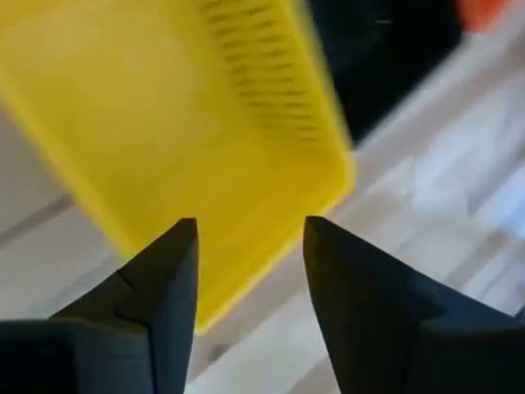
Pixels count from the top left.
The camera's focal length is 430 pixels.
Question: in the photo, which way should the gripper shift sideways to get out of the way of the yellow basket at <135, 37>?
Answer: right

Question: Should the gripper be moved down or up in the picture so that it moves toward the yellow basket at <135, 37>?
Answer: up

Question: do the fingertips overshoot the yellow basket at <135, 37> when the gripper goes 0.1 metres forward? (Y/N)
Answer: N

